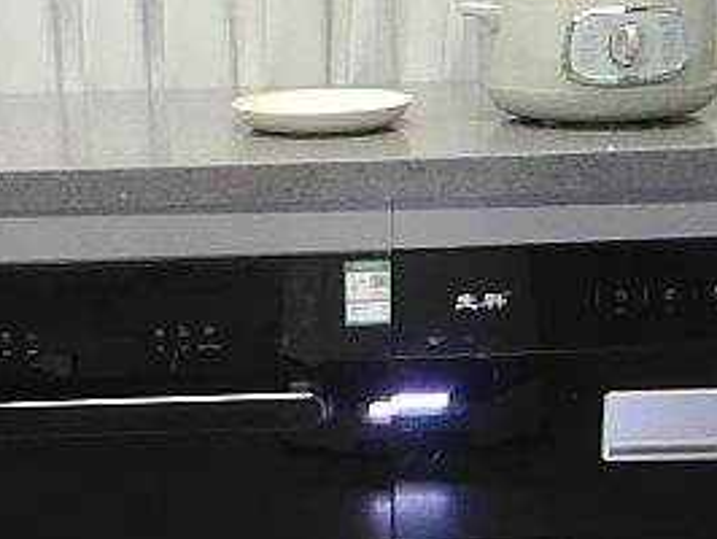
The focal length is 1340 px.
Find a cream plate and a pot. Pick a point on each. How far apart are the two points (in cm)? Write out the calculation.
Cream plate: at (311, 117), depth ≈ 136.3 cm
Pot: at (575, 57), depth ≈ 132.5 cm
Offset across the image ≈ 26.4 cm
Depth offset = 136.3 − 132.5 = 3.8 cm
Total distance = √(offset across the image² + depth offset²) = √(26.4² + 3.8²) = 26.7 cm
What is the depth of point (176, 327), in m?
1.31
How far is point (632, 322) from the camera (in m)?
1.31
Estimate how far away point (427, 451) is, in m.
1.35
